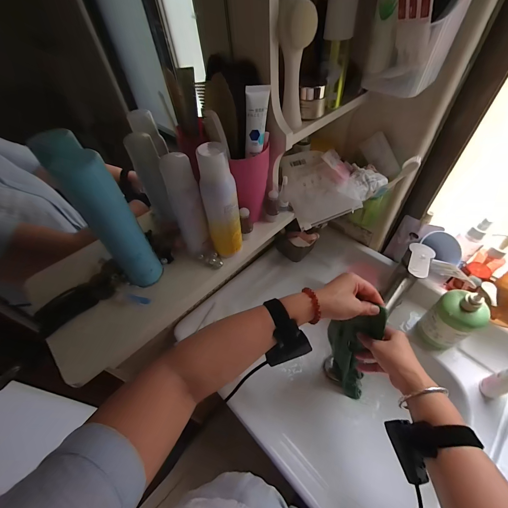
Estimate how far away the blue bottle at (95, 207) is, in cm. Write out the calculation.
Edge pixels: (49, 131), (157, 281)
Real span ~ 20.7 cm
Apparent span = sqrt((157 - 49)**2 + (281 - 131)**2) = 185 px
Focal length ~ 250 px
Depth = focal length * real span / apparent span = 250 * 20.7 / 185 = 28.0 cm
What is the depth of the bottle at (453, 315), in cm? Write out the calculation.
Edge pixels: (418, 337), (487, 294)
Real span ~ 15.0 cm
Apparent span = sqrt((487 - 418)**2 + (337 - 294)**2) = 81 px
Depth = focal length * real span / apparent span = 250 * 15.0 / 81 = 46.3 cm
